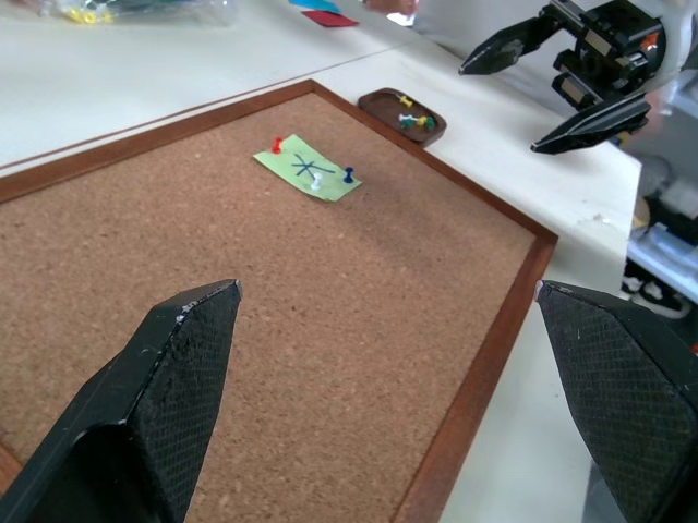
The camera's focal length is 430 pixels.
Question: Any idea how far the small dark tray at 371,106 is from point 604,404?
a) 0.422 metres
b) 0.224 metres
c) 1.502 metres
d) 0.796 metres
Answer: a

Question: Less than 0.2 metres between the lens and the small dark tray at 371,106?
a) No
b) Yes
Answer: a

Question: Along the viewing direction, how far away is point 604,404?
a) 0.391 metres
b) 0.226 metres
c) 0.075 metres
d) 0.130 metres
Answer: c

